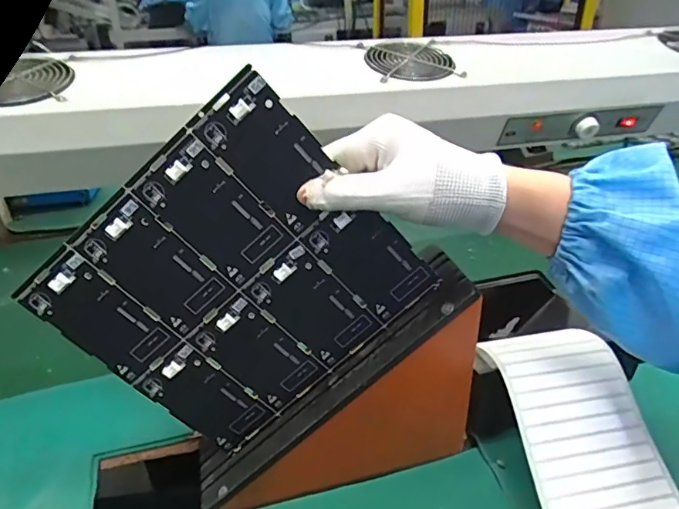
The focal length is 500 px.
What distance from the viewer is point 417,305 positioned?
38.8 centimetres

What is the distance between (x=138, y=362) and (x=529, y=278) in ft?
1.319

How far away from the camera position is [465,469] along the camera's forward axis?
0.438m

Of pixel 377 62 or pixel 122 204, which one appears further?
pixel 377 62

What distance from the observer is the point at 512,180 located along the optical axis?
326 millimetres

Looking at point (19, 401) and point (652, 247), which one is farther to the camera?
point (19, 401)

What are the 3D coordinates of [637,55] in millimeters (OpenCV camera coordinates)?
(431, -287, 731)

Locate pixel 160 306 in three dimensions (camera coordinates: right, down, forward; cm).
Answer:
(-12.9, 3.8, 36.1)

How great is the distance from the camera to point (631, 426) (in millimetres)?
410

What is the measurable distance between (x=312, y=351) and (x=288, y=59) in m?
0.411

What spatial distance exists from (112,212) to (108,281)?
5.0 cm

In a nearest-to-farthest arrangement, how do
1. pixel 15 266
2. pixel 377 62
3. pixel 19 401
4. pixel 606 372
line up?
pixel 606 372
pixel 19 401
pixel 377 62
pixel 15 266

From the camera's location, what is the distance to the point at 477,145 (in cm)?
69.5

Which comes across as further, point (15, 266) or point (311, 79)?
point (15, 266)

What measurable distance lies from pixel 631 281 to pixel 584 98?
423 millimetres

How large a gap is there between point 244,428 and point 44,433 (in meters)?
0.221

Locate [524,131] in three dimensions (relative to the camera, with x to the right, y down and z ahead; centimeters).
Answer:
(24.9, -16.6, 68.0)

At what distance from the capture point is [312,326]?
1.265 ft

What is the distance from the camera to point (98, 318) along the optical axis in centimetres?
35.7

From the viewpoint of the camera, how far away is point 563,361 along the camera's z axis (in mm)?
431

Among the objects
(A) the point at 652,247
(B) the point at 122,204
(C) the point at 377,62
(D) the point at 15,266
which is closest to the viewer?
(A) the point at 652,247

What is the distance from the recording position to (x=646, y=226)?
0.297 m

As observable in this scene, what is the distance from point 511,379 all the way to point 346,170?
0.224m
